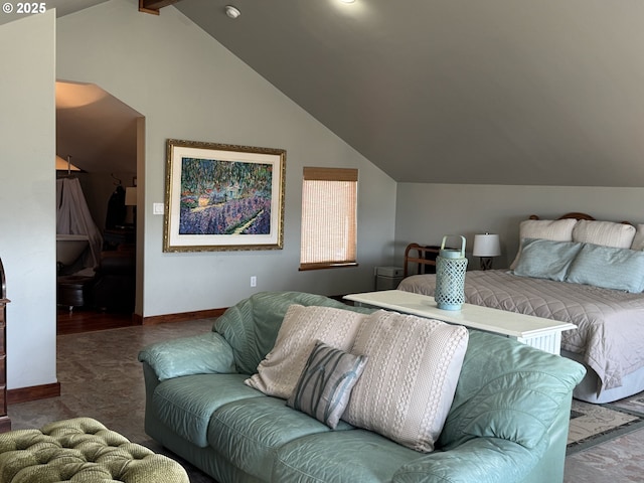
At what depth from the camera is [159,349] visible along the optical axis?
137 inches

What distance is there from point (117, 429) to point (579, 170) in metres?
4.70

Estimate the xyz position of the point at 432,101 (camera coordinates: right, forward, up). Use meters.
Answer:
(1.04, 6.28, 1.33)

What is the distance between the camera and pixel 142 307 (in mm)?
6617

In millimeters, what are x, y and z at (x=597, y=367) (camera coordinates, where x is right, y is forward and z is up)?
(1839, 4430, -844)

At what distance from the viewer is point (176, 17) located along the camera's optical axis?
21.9 feet

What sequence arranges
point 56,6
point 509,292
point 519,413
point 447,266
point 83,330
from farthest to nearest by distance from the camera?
point 83,330 > point 509,292 > point 56,6 > point 447,266 > point 519,413

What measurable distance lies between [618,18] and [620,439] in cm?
263

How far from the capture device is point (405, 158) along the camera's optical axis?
7.84 metres

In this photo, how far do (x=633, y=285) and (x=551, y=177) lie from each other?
167 centimetres

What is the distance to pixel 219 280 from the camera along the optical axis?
718 centimetres

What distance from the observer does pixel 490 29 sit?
489 cm

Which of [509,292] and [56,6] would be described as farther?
[509,292]

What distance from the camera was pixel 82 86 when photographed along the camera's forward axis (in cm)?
640

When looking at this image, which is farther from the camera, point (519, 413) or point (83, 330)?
point (83, 330)

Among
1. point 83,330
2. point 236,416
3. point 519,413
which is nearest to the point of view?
point 519,413

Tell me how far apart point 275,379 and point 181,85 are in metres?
4.33

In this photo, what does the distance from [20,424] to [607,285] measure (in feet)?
14.6

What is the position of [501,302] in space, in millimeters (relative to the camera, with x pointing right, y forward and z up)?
(1394, 5145, -472)

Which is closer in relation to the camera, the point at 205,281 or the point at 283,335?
the point at 283,335

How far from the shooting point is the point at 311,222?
799 centimetres

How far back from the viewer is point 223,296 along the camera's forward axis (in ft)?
23.8

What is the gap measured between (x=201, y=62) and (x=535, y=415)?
5.52m
